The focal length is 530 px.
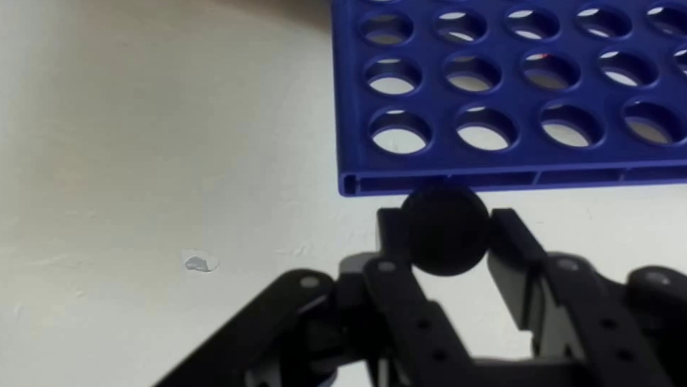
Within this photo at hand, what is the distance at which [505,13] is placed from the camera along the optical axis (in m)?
0.236

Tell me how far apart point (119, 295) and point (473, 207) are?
194mm

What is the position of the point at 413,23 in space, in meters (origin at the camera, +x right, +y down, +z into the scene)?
(0.031, -0.076, 0.232)

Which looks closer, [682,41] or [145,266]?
[682,41]

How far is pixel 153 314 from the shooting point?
27.3cm

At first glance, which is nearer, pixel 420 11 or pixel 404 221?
pixel 404 221

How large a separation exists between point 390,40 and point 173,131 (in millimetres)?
165

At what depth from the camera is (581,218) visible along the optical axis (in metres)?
0.483

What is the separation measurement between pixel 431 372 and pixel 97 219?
0.251 m

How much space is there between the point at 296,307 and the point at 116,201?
222mm

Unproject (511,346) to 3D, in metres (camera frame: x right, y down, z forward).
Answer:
(0.118, 0.107, 0.370)

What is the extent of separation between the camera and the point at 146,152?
31.9 centimetres

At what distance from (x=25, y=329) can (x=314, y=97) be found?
23.5cm

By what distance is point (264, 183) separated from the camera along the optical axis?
1.117 feet

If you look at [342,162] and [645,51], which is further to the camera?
[645,51]

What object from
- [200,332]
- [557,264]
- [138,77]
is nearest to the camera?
[557,264]

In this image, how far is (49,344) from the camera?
24.9 centimetres

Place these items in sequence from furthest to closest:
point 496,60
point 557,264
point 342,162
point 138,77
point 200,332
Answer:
point 138,77 > point 200,332 > point 496,60 > point 342,162 > point 557,264

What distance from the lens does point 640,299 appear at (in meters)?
0.117

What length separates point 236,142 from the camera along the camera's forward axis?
34.8 centimetres

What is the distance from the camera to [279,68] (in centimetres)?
39.6

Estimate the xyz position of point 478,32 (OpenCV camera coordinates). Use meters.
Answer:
(0.061, -0.073, 0.236)

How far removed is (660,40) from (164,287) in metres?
0.268
